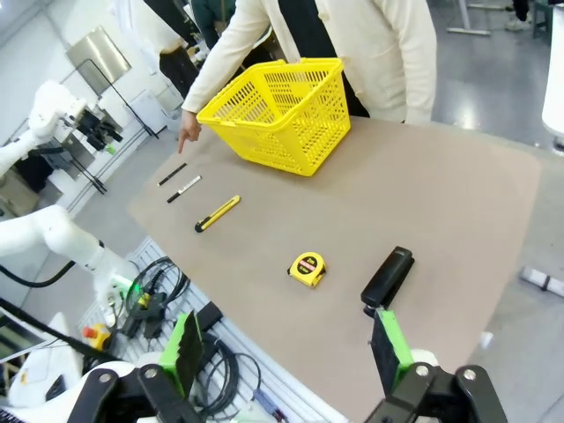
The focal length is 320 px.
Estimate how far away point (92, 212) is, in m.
3.636
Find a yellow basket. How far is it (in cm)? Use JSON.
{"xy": [253, 110], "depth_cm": 91.5}
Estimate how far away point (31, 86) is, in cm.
290.3
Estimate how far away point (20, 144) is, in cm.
77.4
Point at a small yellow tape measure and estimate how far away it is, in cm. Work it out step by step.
Location: (308, 269)
Edges: (299, 280), (318, 254)
Size in pixels = sqrt((318 - 299)^2 + (280 - 254)^2) = 32 px
True size ≈ 6.0 cm
Distance = focal length * true size / size in pixels = 320 * 6.0 / 32 = 60.0 cm
